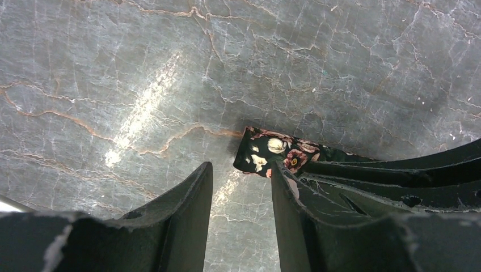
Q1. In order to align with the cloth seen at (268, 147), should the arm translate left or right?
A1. Right.

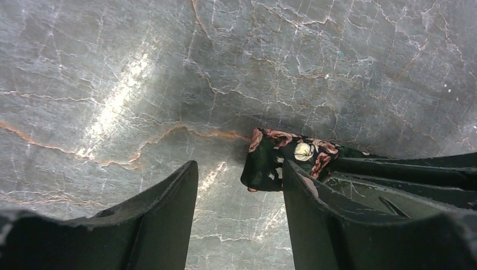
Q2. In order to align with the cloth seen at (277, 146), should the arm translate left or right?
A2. Right.

